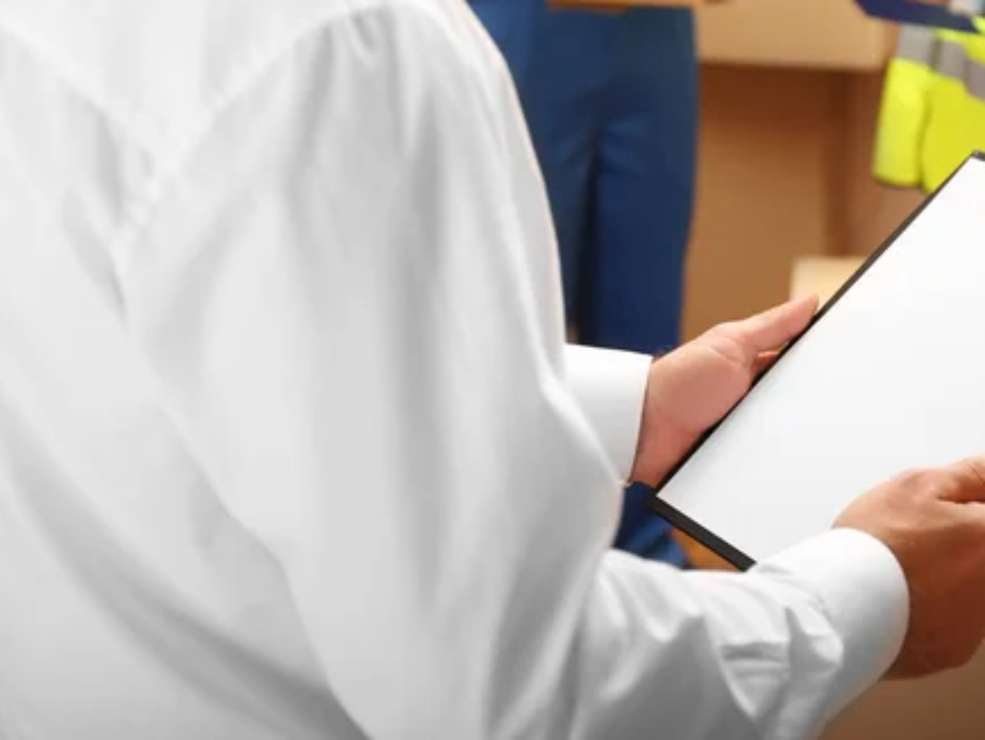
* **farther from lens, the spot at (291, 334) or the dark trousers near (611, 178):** dark trousers near (611, 178)
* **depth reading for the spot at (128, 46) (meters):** 2.12
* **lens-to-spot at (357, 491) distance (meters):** 2.14
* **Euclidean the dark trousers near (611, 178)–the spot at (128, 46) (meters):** 1.99
